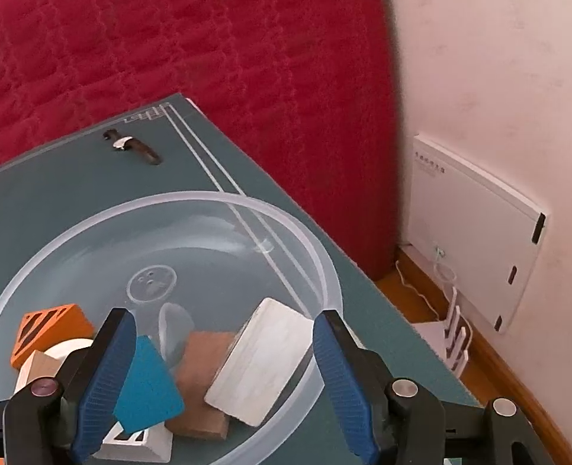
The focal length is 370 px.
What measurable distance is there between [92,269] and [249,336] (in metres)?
0.16

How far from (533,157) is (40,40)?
87.4cm

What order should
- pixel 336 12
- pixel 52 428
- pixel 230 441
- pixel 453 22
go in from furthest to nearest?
1. pixel 336 12
2. pixel 453 22
3. pixel 230 441
4. pixel 52 428

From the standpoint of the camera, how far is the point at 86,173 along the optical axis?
1.328ft

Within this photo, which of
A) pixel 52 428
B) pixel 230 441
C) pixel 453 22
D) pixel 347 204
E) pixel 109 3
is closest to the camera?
pixel 52 428

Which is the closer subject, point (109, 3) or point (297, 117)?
point (109, 3)

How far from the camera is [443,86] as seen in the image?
26.36 inches

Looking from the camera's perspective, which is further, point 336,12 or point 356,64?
point 356,64

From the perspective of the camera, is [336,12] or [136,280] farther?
[336,12]

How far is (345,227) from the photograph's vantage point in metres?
0.93

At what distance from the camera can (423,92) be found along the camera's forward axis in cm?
73.4

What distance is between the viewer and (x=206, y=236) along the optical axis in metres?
0.26

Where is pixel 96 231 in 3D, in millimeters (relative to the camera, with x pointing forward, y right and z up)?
(250, -143, 0)

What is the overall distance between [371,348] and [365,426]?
12.1cm

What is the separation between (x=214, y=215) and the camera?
0.26 metres

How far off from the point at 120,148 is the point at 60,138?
20.8 cm

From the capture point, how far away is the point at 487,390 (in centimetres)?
77.0

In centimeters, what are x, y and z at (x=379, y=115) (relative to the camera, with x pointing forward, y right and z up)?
(80.6, 22.5, 26.7)

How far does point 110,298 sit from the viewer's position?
23.0 cm

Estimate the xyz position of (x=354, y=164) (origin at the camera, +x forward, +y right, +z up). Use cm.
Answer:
(84.4, 16.4, 15.8)

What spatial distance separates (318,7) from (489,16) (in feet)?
1.09

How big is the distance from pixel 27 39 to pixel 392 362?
676mm

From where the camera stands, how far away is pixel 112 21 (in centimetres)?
49.1
